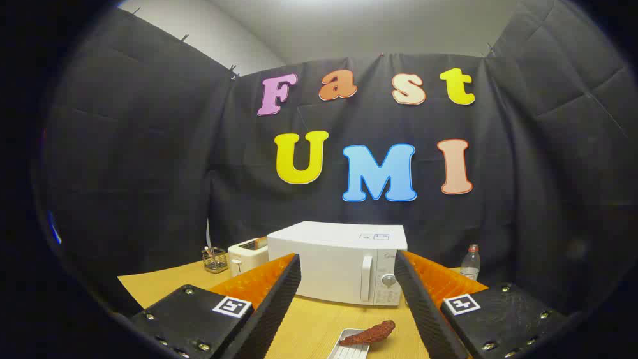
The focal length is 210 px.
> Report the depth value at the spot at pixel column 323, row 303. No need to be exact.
53 cm
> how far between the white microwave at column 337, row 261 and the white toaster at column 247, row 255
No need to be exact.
32 cm
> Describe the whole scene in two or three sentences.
A wide-angle view looks past two dark gripper fingers with orange parts and black-and-white markers toward a wooden table. On the table are a white microwave, a white toaster, a bottle, a small wire rack and a reddish-brown item by a white tray. Black curtains hang behind, with colorful letters spelling "Fast UMI".
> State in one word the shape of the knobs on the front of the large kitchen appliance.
Round
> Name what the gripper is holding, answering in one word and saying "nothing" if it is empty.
Nothing
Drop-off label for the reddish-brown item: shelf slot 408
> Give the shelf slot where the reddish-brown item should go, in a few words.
Shelf slot 408
